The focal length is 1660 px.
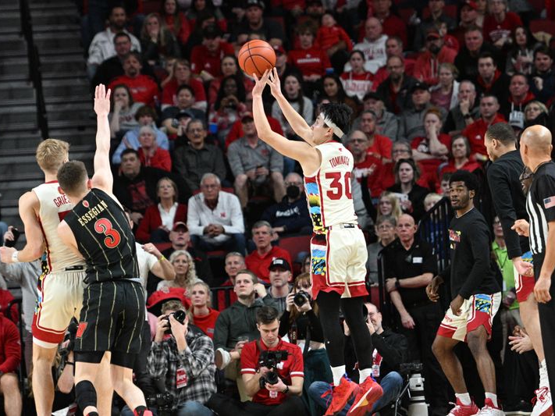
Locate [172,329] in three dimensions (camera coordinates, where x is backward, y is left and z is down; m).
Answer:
(-16.12, 1.02, 1.18)

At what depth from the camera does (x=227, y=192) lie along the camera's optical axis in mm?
22206

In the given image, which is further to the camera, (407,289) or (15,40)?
(15,40)

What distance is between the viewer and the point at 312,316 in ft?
56.2

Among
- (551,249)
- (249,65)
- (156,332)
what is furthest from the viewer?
(156,332)

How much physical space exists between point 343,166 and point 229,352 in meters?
4.45

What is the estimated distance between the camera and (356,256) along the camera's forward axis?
43.5 feet

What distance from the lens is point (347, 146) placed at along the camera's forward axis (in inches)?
912

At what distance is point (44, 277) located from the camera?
527 inches

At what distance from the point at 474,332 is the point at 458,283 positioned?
1.54 ft

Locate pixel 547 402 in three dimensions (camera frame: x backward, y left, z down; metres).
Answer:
(-13.53, -2.20, 1.59)

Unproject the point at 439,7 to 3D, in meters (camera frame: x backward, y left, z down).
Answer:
(-28.43, -2.78, -3.44)

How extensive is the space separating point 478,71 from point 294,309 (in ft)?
32.6

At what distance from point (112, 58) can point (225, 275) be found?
636cm

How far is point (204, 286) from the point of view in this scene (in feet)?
59.3

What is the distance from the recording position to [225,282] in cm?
2018

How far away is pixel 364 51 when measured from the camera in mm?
28083

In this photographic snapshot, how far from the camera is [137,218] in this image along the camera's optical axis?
2132 centimetres

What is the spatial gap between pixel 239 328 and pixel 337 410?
4.77 meters

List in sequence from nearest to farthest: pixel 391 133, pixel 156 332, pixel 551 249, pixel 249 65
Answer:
pixel 551 249
pixel 249 65
pixel 156 332
pixel 391 133

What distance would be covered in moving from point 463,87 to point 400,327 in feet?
20.7

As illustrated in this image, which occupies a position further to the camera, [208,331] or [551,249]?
[208,331]

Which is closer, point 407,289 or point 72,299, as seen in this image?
point 72,299
